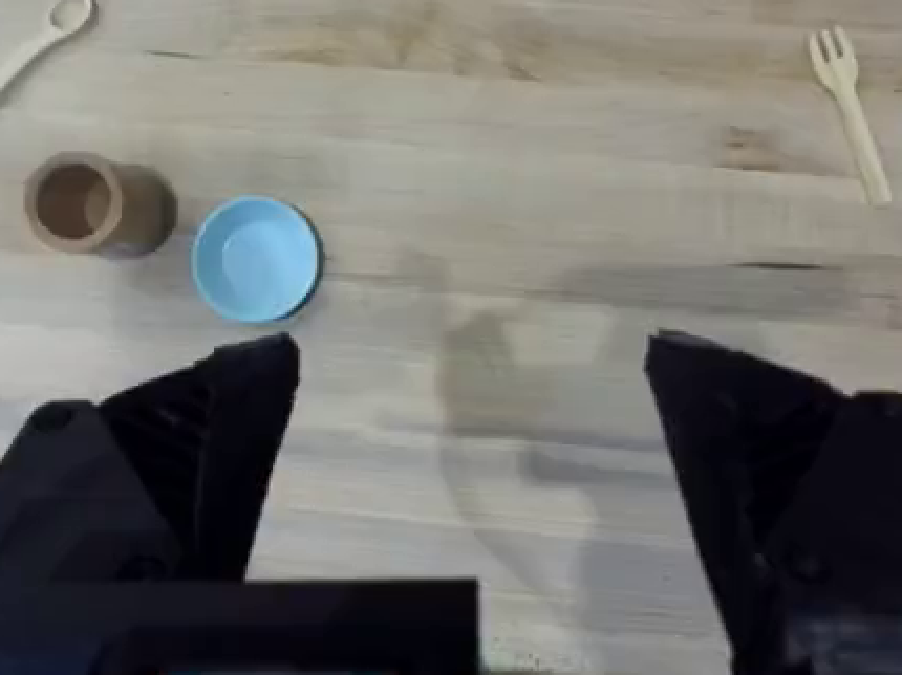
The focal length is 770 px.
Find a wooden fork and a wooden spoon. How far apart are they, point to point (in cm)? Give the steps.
Wooden fork: pixel (850, 107), depth ≈ 47.2 cm
Wooden spoon: pixel (28, 53), depth ≈ 49.1 cm
Difference across the image ≈ 51.9 cm
Depth difference = 49.1 − 47.2 = 1.9 cm
Total distance = √(difference across the image² + depth difference²) = √(51.9² + 1.9²) = 51.9 cm
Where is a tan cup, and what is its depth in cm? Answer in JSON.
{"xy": [80, 204], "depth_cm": 46.5}
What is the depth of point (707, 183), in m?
0.477
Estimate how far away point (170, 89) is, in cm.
49.0
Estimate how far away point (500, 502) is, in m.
0.478
